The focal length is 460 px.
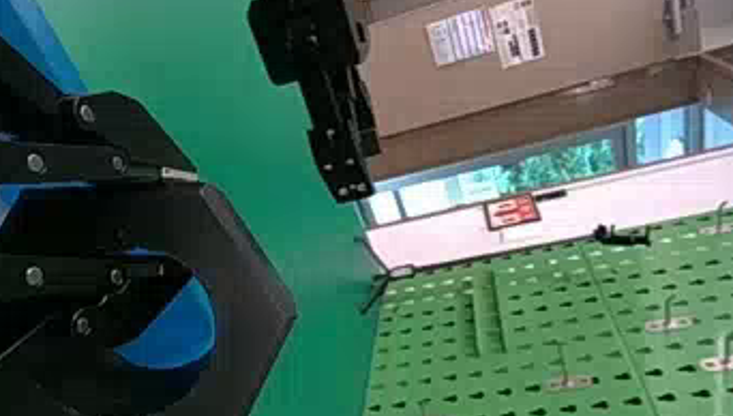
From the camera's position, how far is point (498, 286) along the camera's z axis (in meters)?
1.036

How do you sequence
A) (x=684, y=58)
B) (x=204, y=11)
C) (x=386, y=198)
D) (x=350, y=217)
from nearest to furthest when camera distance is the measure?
(x=204, y=11) < (x=350, y=217) < (x=684, y=58) < (x=386, y=198)

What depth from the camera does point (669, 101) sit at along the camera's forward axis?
87.18 inches

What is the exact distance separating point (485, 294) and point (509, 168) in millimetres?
2696

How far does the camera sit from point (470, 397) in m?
0.825

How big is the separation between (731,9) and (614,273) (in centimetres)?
227.0

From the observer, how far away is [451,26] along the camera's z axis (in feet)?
7.493

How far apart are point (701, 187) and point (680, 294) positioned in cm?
58.2

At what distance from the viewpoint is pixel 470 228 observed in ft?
4.994

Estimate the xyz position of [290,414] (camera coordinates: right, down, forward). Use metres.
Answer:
(-0.105, 0.288, 0.636)

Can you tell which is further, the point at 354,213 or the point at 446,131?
the point at 446,131

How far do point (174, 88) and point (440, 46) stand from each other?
1976mm

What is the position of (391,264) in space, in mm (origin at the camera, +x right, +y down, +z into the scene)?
(81, 185, 1494)

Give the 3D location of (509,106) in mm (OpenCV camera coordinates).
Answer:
(742, -528, 2393)

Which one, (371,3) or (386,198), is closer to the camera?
(371,3)

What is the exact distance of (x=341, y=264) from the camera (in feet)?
3.205

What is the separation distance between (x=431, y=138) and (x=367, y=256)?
4.982ft

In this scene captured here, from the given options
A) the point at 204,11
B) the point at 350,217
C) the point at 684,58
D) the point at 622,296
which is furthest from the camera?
the point at 684,58

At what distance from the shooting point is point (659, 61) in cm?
214.7

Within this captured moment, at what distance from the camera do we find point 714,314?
0.797 meters

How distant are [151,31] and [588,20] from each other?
215.4 centimetres

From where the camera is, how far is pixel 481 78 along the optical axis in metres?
2.354

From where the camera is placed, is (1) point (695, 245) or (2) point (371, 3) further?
(2) point (371, 3)
